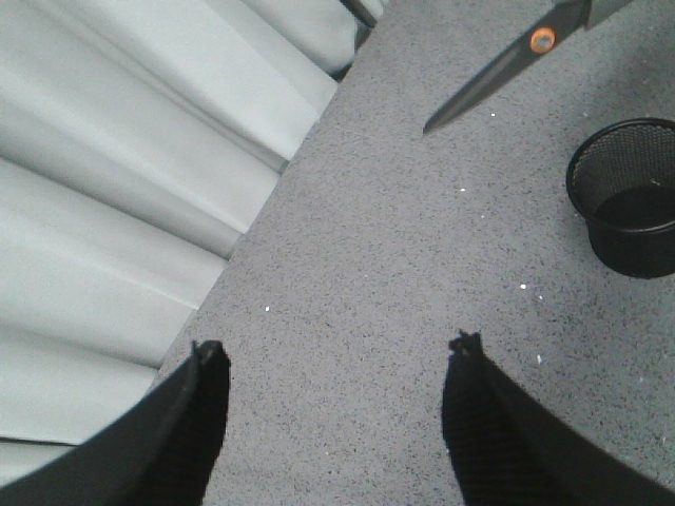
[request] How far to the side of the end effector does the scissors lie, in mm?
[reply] I'd say 86 millimetres right.
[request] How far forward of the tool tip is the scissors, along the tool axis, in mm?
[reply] About 157 millimetres, forward only.
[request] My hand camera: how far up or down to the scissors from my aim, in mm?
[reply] Around 66 millimetres up, I think.
